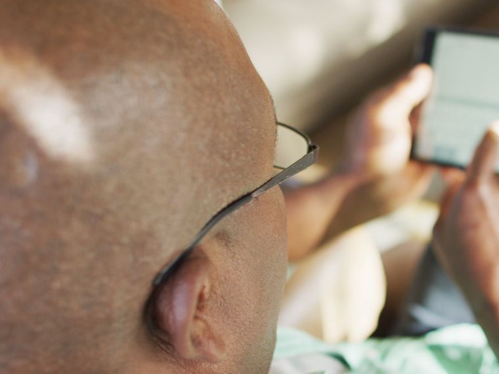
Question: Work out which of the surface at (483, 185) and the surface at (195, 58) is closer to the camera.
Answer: surface at (195, 58)

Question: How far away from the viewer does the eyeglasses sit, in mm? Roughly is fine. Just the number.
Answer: 382

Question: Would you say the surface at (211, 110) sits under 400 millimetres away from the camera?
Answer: Yes.

